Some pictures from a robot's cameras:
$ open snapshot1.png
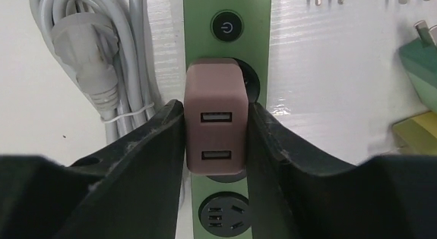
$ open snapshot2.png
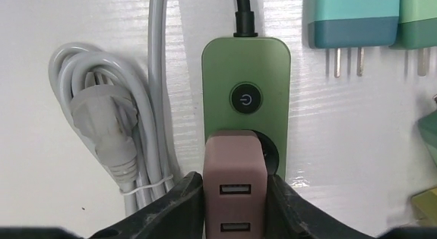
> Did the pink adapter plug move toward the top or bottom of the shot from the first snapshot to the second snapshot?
Bottom.
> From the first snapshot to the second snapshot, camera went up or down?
Up.
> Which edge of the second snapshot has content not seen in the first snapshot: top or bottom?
Top.
